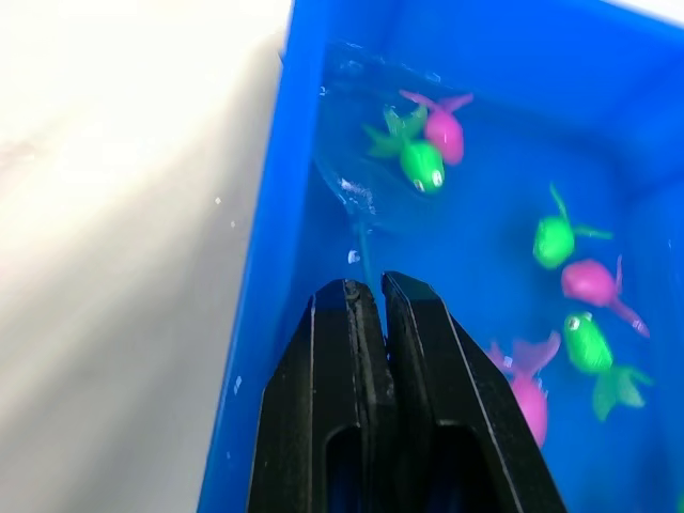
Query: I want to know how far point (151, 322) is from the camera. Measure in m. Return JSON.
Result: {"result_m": 0.149}
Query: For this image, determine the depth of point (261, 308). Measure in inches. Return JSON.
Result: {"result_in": 3.3}
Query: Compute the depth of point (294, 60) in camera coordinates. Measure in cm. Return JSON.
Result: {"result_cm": 10.8}
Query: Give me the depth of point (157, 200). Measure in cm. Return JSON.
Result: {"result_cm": 16.0}
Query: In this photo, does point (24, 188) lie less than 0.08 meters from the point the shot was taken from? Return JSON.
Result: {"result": false}
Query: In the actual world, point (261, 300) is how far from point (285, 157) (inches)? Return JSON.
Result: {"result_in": 1.3}
